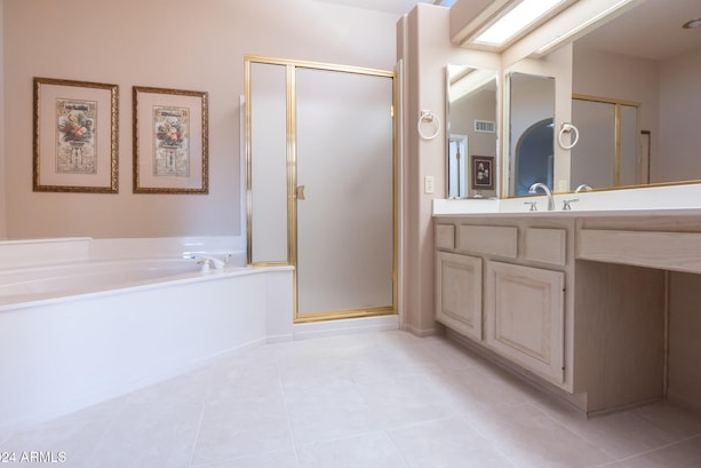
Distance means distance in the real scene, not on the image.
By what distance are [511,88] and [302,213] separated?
68.1 inches

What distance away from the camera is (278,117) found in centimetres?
228

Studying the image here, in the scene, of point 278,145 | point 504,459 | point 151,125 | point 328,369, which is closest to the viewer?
point 504,459

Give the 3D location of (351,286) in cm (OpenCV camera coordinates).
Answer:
(1, 39, 252)

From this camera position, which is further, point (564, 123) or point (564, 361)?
point (564, 123)

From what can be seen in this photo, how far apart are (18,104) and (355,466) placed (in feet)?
11.2

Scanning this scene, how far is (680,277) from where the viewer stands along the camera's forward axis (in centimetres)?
142

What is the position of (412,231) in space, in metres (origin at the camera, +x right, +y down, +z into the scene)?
(0.44, -0.02, 2.44)

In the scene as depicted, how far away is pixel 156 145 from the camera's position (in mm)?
2843

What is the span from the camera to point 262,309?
2.22m

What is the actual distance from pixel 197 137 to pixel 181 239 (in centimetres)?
89

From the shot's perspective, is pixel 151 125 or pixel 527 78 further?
pixel 151 125

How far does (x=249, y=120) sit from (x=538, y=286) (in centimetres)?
191

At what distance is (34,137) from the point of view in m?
2.61

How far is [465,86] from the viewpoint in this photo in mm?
2411

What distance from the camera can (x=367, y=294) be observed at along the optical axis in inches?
100.0

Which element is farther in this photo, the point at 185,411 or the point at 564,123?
the point at 564,123

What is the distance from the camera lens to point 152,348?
1.68m

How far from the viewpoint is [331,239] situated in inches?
96.9

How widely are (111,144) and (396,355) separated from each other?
2.75 metres

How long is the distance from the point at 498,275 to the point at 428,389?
66cm

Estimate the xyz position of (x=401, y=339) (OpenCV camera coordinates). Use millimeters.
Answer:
(350, 716, 2303)

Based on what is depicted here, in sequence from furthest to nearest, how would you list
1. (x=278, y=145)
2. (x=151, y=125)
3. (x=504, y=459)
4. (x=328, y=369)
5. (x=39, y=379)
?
1. (x=151, y=125)
2. (x=278, y=145)
3. (x=328, y=369)
4. (x=39, y=379)
5. (x=504, y=459)
